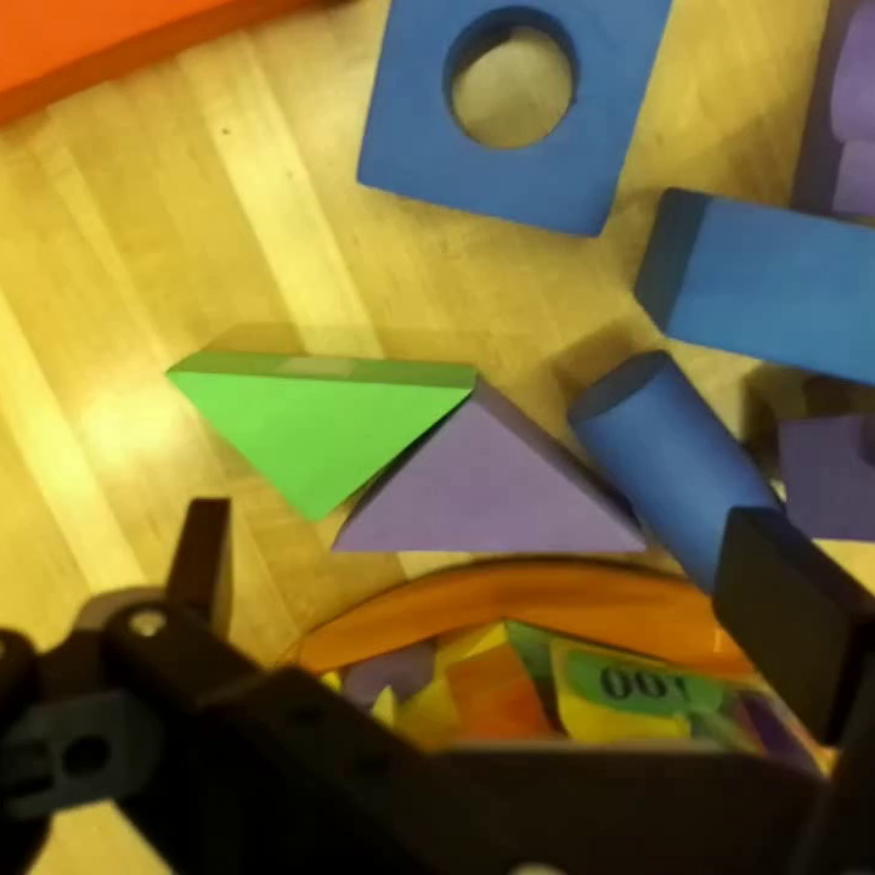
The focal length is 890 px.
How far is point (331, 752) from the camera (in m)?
0.084
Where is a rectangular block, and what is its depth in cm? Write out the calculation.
Pixel: (844, 298)
Edges: (813, 372), (849, 223)
Size in pixels = sqrt((849 - 813)^2 + (372 - 223)^2) = 153 px
True size: about 3.8 cm
Depth = focal length * true size / size in pixels = 890 * 3.8 / 153 = 22.1 cm
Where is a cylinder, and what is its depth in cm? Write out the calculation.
Pixel: (661, 451)
Edges: (630, 505), (726, 429)
Size in pixels = sqrt((726 - 630)^2 + (505 - 429)^2) = 122 px
True size: about 3.5 cm
Depth = focal length * true size / size in pixels = 890 * 3.5 / 122 = 25.5 cm
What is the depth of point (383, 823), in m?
0.075
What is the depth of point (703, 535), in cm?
26.3
